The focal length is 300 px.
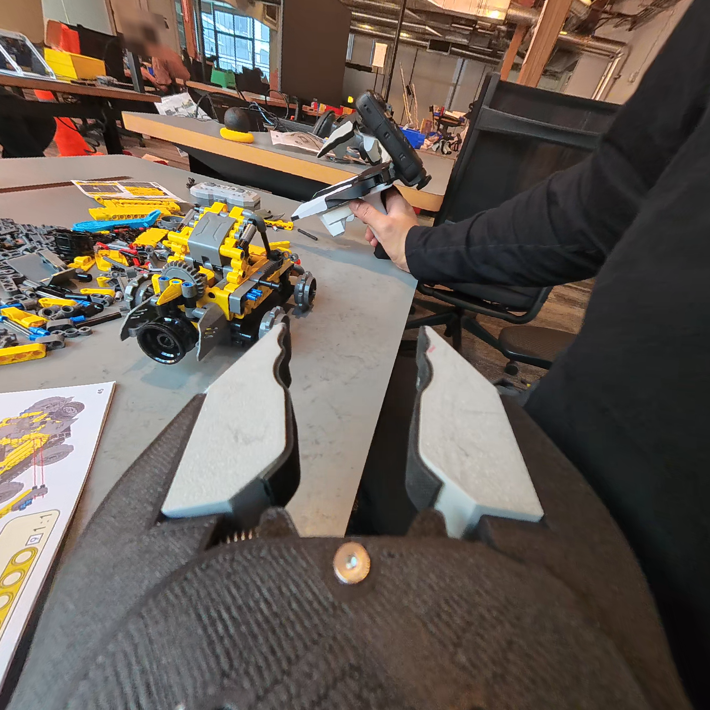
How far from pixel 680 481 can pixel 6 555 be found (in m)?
0.281

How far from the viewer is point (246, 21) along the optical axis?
4.976 m

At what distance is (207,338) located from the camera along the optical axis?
204mm

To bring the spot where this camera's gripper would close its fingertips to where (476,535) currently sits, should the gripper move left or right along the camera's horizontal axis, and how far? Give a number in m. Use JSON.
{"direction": "right", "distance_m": 0.026}

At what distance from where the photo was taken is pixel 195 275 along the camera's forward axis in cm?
19.9

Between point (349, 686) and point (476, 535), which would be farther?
point (476, 535)

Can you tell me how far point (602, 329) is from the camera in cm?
17.2

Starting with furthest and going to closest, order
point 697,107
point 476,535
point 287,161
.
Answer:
point 287,161 > point 697,107 > point 476,535

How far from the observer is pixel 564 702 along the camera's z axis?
1.46 inches

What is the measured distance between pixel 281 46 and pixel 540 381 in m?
1.293

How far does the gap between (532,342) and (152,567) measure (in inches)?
18.88

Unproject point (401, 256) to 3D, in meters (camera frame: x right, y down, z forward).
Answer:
(0.067, -0.142, 0.430)

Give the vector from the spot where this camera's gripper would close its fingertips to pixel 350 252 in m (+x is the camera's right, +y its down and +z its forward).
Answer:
(-0.007, -0.153, 0.333)

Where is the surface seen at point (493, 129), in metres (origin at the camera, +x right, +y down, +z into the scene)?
(0.383, -0.626, 0.827)

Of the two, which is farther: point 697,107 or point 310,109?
point 310,109

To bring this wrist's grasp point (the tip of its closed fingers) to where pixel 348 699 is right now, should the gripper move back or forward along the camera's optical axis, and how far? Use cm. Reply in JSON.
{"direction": "back", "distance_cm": 11.5}

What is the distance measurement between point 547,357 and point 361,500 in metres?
0.355

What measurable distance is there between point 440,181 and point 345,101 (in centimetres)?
222.0

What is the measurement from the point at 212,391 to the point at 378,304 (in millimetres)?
288

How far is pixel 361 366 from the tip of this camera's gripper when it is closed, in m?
0.116

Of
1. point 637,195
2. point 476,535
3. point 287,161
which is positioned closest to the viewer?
point 476,535

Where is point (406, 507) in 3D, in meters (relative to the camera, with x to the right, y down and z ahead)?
(0.031, 0.091, 0.177)

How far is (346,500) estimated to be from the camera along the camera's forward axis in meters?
0.170

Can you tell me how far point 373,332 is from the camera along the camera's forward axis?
31.2cm

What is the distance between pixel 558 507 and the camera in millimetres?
62

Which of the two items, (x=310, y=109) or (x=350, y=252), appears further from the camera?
(x=310, y=109)

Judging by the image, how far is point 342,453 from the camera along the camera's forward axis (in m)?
0.194
